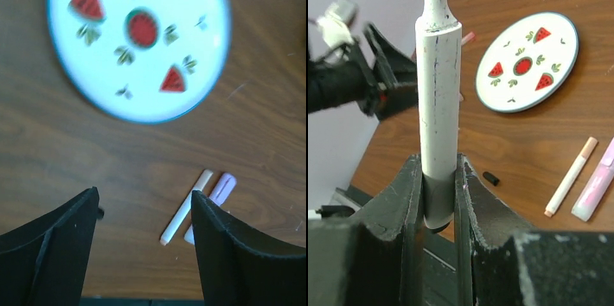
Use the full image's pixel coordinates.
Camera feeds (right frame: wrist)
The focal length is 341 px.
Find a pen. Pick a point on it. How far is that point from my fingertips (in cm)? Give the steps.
Where the fingertips would meet: at (439, 163), depth ≈ 14.9 cm
Pen: at (437, 66), depth ≈ 9.5 cm
Forward = object depth - fingertip depth = 9.5 - 14.9 = -5.4 cm
Right of the fingertips ≈ 0.0 cm
Down from the fingertips ≈ -3.4 cm
Total distance = sqrt(forward^2 + right^2 + down^2) = sqrt((-5.4)^2 + 0.0^2 + (-3.4)^2) = 6.4 cm
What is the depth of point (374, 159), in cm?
84.5
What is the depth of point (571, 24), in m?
0.563
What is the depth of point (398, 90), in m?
0.429
